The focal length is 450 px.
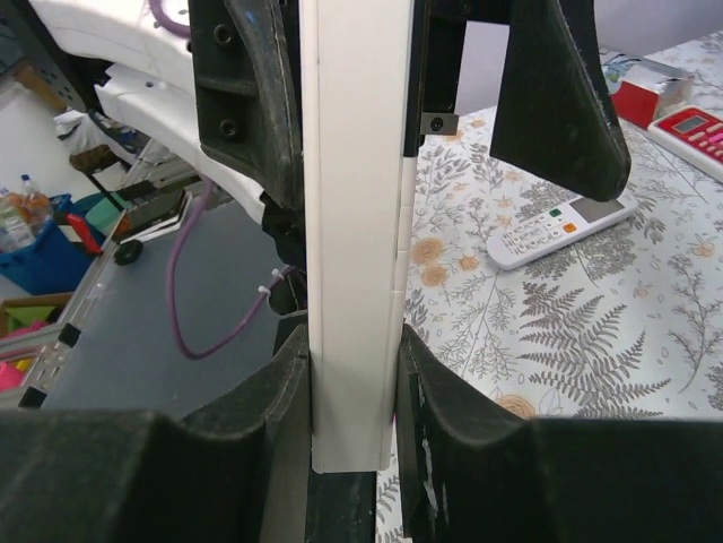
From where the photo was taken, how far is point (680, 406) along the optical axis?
0.313 meters

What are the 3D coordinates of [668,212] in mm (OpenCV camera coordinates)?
(291, -61, 417)

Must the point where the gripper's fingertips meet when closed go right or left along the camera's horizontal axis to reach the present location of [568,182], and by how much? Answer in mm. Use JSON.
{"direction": "right", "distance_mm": 67}

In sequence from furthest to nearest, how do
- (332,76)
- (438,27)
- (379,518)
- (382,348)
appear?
1. (379,518)
2. (438,27)
3. (382,348)
4. (332,76)

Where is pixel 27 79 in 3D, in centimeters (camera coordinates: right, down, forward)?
(-171.6, -100.8, 225.4)

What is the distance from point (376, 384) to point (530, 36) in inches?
5.03

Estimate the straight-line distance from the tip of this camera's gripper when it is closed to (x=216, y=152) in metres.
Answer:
0.080

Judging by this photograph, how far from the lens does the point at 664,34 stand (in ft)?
1.909

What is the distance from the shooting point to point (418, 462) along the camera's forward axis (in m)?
0.076

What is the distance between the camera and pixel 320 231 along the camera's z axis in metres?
0.106

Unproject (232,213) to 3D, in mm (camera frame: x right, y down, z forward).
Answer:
(-218, -106, 744)

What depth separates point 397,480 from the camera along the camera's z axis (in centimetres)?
35.8

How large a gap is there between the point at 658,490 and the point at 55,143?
3.002 meters

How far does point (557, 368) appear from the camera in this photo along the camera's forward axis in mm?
365

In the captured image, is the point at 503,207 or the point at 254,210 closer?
the point at 254,210

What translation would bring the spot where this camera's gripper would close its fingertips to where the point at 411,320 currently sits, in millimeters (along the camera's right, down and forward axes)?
(52, 26, 306)

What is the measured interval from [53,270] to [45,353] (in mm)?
1593

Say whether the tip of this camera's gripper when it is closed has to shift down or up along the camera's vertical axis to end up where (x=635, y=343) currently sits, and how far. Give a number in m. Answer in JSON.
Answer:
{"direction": "down", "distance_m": 0.034}

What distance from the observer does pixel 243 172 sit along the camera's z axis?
146 mm

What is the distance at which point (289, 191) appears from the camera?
0.354 feet

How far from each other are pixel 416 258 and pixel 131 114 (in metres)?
0.325

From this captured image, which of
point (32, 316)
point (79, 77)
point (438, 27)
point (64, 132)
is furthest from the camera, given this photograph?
point (32, 316)

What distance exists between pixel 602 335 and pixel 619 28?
455mm

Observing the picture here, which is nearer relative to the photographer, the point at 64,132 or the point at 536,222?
the point at 536,222

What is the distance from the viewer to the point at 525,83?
0.157 m

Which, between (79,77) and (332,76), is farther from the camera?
(79,77)

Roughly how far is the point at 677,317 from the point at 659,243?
3.18 inches
